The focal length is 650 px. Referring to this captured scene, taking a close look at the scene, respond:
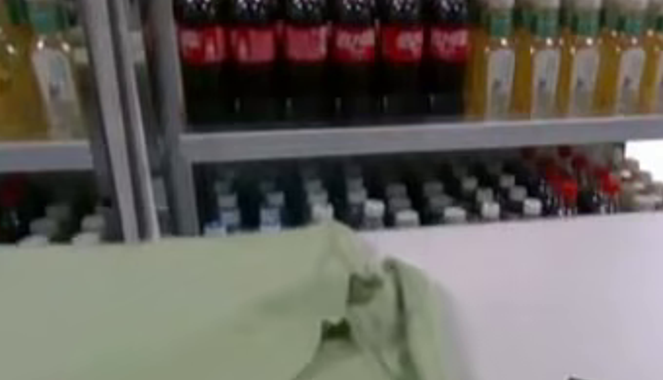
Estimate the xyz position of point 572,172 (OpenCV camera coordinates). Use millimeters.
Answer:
(442, -34, 1147)

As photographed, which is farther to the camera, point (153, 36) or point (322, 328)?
point (153, 36)

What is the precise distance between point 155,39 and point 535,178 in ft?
2.203

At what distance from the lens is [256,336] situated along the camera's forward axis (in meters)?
0.343

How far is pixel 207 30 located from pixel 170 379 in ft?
2.283

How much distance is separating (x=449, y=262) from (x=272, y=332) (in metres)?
0.132

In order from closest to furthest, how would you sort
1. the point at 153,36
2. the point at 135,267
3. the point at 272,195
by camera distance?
the point at 135,267, the point at 153,36, the point at 272,195

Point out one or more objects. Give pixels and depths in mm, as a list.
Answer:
- shirt (51, 363): 328 mm

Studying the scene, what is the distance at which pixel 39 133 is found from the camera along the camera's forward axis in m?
0.961

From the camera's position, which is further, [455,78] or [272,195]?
[272,195]

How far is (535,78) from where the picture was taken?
0.994 meters

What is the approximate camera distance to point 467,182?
3.815 feet

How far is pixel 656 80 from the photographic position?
1015 millimetres

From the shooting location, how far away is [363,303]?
1.196 feet

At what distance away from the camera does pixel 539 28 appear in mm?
980

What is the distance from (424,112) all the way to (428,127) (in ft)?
0.130

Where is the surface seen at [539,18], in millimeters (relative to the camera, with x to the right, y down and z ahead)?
(315, -259, 973)

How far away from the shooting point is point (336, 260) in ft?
1.366
